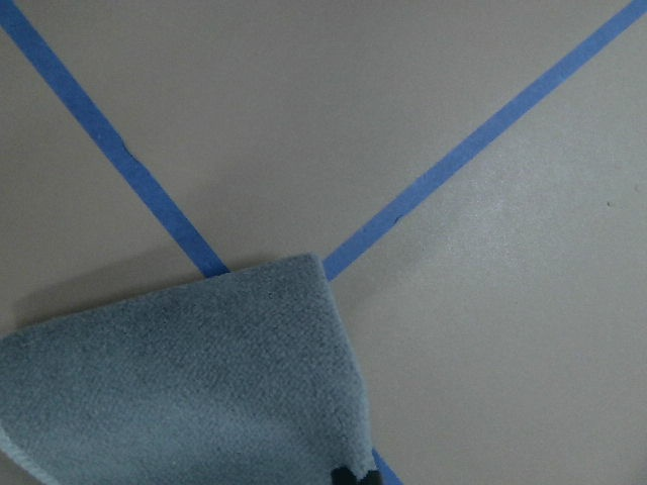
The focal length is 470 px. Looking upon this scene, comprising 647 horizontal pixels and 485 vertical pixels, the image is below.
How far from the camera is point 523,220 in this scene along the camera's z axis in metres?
0.24

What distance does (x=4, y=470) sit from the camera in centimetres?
19.1

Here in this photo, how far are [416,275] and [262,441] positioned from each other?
4.18 inches

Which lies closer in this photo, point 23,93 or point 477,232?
point 23,93

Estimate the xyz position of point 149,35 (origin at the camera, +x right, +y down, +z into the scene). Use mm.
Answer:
(-77, -93, 208)

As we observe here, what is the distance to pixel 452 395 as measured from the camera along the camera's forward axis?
0.774ft

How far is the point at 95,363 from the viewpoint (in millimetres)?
175

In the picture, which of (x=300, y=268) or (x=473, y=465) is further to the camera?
(x=473, y=465)

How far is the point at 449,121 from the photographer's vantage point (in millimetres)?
237

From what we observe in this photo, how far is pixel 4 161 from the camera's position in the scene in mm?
195

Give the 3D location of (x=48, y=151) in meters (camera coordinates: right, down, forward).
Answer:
(-0.117, -0.040, 0.199)

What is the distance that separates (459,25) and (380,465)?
223mm

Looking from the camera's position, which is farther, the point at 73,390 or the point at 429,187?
the point at 429,187

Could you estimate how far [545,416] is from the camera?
0.25 meters

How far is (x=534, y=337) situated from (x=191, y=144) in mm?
197

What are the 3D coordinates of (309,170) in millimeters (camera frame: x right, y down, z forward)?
(-6, -35, 222)

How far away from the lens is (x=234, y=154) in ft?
0.70

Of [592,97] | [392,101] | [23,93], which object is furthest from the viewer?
[592,97]

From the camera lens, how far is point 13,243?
0.642 ft

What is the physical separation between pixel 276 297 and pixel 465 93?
0.469 feet

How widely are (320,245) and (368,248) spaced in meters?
0.02

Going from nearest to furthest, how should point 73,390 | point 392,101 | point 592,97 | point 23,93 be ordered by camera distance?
point 73,390, point 23,93, point 392,101, point 592,97
